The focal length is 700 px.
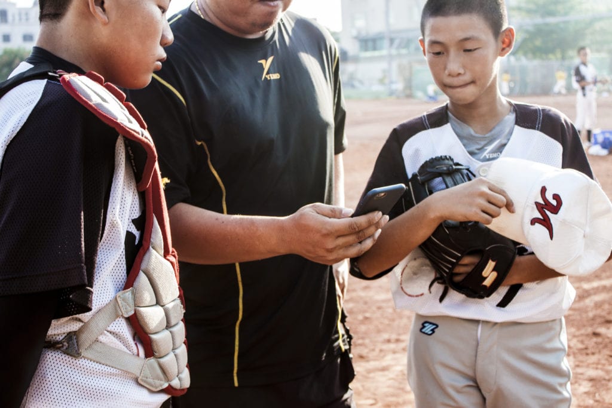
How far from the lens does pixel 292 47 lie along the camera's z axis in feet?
9.75

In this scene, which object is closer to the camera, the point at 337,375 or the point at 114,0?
the point at 114,0

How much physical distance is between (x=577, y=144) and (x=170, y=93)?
67.9 inches

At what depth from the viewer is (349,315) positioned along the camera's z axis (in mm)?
6703

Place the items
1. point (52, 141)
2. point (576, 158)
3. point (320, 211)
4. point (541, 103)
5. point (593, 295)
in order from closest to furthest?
point (52, 141) < point (320, 211) < point (576, 158) < point (593, 295) < point (541, 103)

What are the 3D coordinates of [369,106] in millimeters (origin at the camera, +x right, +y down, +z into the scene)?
(3634, -5596, 39906)

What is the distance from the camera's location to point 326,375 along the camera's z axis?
9.60 feet

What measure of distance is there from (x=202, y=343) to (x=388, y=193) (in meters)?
1.03

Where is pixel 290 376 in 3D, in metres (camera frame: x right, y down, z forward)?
(-0.06, 0.69, 2.80)

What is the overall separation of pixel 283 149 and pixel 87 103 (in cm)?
120

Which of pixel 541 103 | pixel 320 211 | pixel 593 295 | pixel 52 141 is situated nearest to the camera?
pixel 52 141

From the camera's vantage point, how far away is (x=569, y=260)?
8.32 ft

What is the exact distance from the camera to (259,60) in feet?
9.17

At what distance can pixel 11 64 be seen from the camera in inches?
1097

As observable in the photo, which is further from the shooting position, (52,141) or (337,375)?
(337,375)

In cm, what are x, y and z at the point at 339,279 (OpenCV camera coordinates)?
(15, 34, 319)

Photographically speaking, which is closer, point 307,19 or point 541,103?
point 307,19

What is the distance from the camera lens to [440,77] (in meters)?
3.04

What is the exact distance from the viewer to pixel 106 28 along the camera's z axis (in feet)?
5.95

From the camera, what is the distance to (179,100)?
2.55m

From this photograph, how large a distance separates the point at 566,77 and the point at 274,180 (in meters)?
44.2

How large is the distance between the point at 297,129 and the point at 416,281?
0.84m

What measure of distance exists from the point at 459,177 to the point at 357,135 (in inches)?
810
